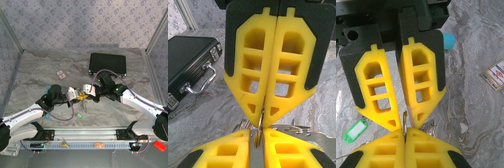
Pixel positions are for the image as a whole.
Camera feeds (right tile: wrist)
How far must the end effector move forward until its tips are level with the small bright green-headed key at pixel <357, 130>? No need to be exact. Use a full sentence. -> To be level with the small bright green-headed key at pixel <357, 130>, the gripper must still advance 12 centimetres.
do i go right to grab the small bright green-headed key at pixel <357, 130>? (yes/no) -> No.
